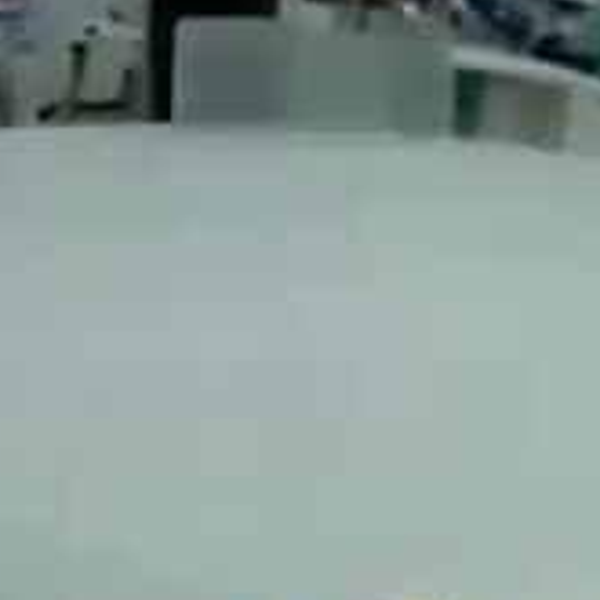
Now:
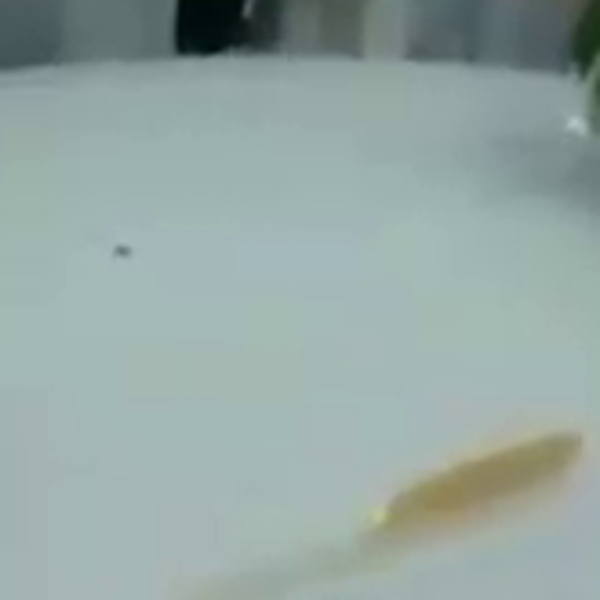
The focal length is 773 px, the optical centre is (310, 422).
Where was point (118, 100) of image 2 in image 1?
[427, 170]
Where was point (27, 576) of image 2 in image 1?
[551, 500]
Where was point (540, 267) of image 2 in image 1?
out of view
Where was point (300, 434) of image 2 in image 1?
out of view
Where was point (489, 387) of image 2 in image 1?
out of view
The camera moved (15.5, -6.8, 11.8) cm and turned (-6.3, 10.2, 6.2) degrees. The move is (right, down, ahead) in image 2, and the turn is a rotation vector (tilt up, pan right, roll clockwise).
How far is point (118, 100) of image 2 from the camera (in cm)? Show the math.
Same point in image 1: (427, 170)
Lens distortion: too large to triangulate
Depth ≈ 78.1 cm
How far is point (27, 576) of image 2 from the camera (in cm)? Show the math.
Same point in image 1: (551, 500)
Lens distortion: too large to triangulate
Depth ≈ 26.3 cm
